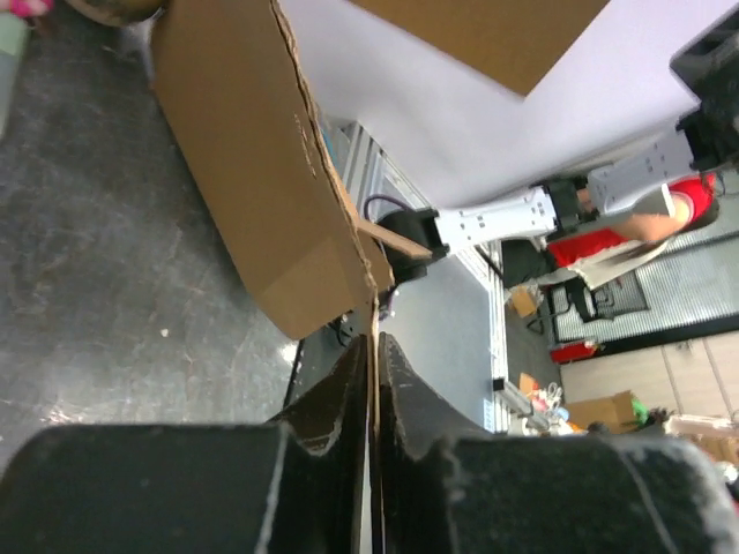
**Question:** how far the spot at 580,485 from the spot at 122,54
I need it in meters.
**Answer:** 0.555m

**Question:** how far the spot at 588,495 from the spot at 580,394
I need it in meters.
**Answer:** 3.734m

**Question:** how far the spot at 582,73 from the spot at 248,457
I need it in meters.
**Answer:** 0.802m

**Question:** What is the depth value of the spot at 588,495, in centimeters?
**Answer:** 3.0cm

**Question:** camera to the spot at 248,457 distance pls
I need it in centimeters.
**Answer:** 3.2cm

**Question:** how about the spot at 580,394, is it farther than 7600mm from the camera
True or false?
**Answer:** False

